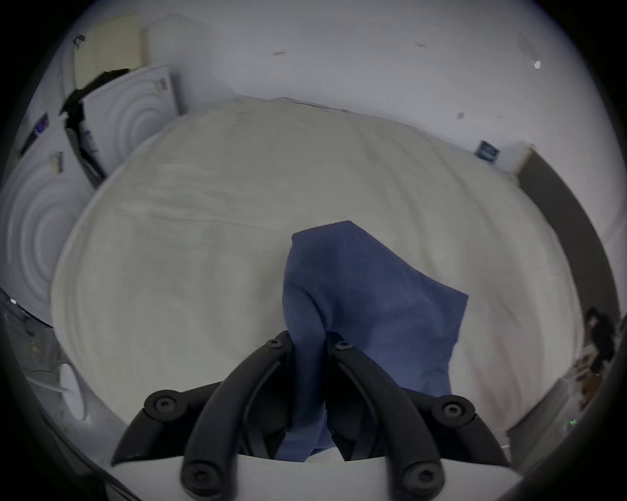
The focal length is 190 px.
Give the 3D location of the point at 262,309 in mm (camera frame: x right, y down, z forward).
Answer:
(-56, 63, 192)

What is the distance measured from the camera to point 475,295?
0.726ft

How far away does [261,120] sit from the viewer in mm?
478

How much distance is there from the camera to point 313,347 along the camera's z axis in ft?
0.297

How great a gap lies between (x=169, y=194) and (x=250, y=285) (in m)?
0.255

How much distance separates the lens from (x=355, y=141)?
441 mm

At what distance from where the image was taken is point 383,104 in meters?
0.700

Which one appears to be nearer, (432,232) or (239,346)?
(239,346)

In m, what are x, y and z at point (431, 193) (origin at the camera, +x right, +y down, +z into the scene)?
(0.257, -0.126, 0.344)

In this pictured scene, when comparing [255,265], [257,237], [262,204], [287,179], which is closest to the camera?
[255,265]

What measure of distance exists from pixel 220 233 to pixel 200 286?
0.261 ft

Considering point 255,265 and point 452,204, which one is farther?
point 452,204

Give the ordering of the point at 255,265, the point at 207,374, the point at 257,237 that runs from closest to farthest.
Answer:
the point at 207,374, the point at 255,265, the point at 257,237

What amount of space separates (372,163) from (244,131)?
0.353 meters

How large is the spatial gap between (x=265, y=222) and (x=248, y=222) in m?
0.025

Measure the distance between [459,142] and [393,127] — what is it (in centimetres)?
54.8

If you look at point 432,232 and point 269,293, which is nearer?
point 269,293

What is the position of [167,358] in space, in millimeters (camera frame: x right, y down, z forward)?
(-166, 121, 144)

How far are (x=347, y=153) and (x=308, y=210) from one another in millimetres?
217

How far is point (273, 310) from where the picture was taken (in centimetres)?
19.3

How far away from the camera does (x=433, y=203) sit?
0.325 meters

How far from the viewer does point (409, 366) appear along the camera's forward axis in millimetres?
160

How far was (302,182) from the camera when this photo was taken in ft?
1.016
